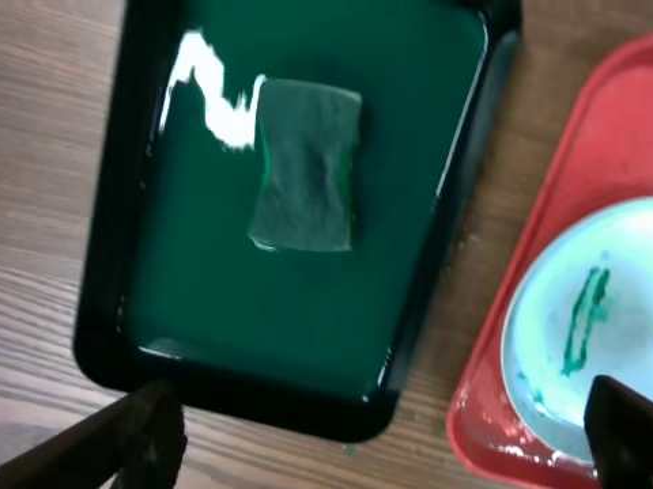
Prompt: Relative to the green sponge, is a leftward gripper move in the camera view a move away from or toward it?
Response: toward

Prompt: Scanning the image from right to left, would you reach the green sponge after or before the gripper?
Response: after

